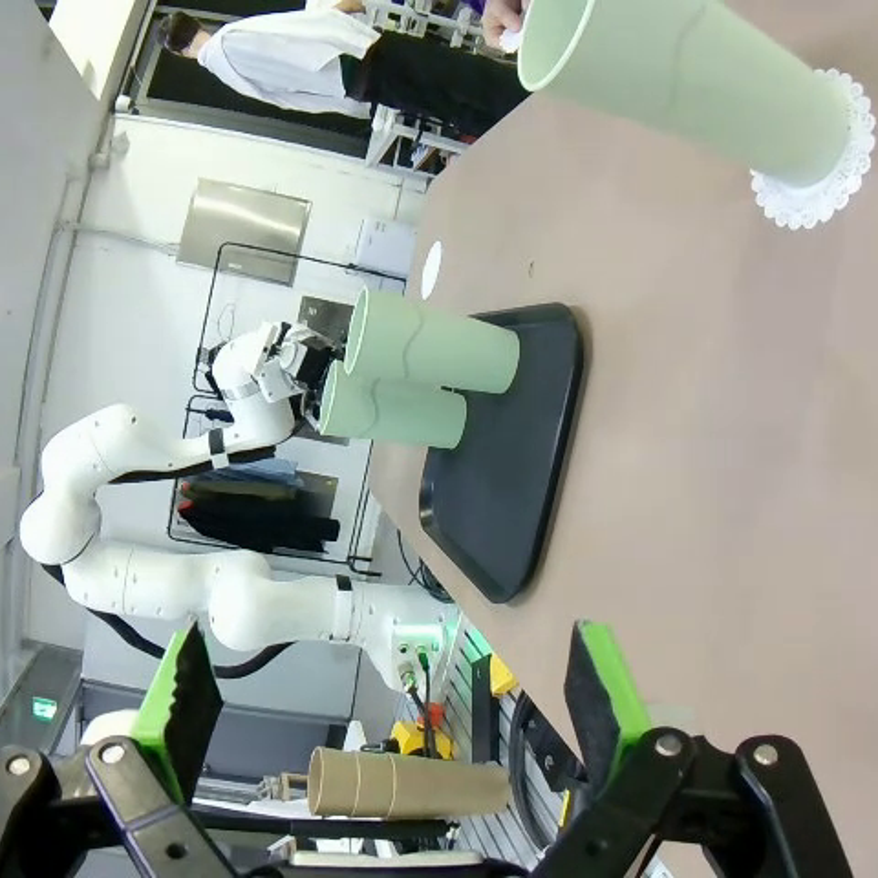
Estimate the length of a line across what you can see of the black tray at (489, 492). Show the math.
Physical size ≈ 26.3 cm
Edge pixels: (466, 574), (536, 306)
Apparent size = √((536 - 466)² + (574 - 306)²) = 277 px
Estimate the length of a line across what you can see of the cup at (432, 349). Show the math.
Physical size ≈ 7.1 cm
Edge pixels: (427, 383), (439, 309)
Apparent size = √((439 - 427)² + (383 - 309)²) = 75 px
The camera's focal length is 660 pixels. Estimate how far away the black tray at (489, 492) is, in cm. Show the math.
Depth = focal length × physical size / apparent size = 660 × 26.3 / 277 = 62.7 cm
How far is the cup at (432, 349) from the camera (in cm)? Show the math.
Depth = focal length × physical size / apparent size = 660 × 7.1 / 75 = 62.5 cm
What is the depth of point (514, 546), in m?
0.559
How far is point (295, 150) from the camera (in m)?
4.203
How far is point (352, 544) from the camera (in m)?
4.476
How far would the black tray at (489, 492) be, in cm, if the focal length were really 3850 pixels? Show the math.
Depth = focal length × physical size / apparent size = 3850 × 26.3 / 277 = 365.5 cm
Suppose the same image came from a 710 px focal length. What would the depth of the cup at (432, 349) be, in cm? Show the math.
Depth = focal length × physical size / apparent size = 710 × 7.1 / 75 = 67.2 cm
